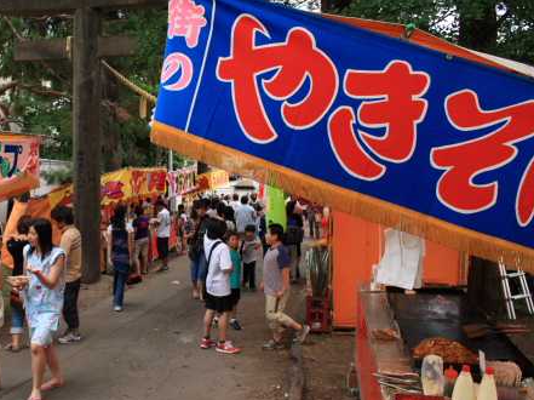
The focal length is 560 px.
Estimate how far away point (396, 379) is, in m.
3.521
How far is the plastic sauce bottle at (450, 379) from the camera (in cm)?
325.6
